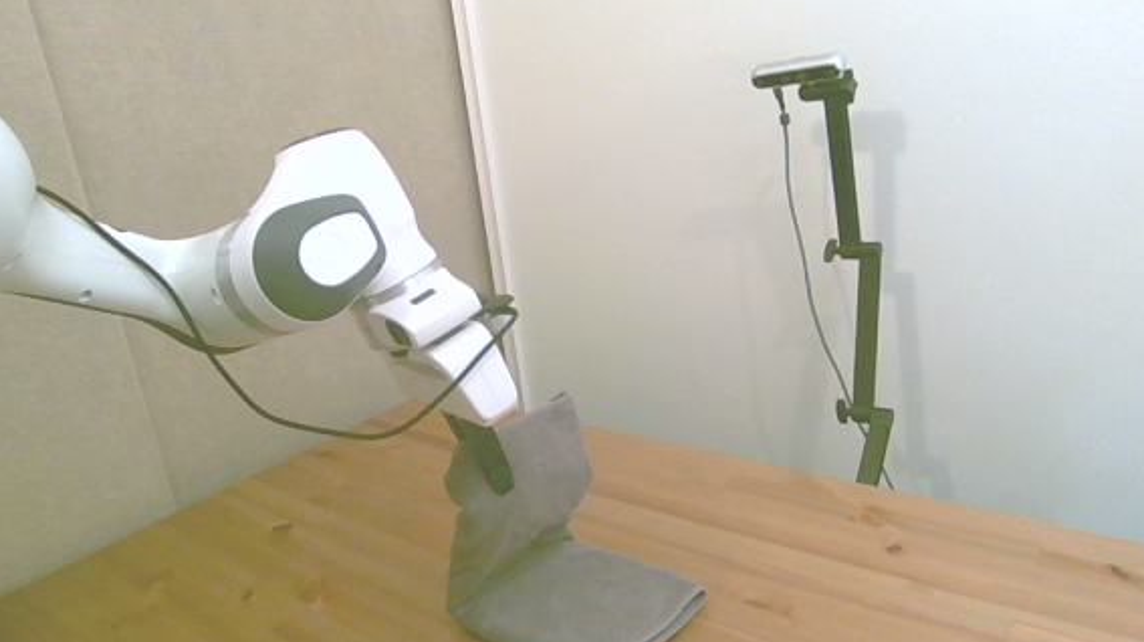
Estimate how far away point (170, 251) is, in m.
0.62
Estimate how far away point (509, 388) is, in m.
0.63
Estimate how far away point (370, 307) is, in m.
0.65
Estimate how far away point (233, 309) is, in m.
0.58
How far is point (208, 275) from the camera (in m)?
0.58
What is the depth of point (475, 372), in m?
0.62
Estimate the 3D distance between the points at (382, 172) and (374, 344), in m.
0.14
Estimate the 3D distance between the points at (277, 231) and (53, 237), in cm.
14.4
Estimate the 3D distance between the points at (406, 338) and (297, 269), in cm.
10.4
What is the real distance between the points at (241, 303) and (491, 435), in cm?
25.2
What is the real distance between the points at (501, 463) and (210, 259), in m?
0.31
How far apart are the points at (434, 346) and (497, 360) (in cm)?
5.0
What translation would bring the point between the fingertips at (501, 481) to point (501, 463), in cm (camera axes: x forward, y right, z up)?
-1.3, 0.1, 1.9
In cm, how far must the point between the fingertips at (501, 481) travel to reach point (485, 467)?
3.1
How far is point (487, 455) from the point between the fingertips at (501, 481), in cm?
3.9
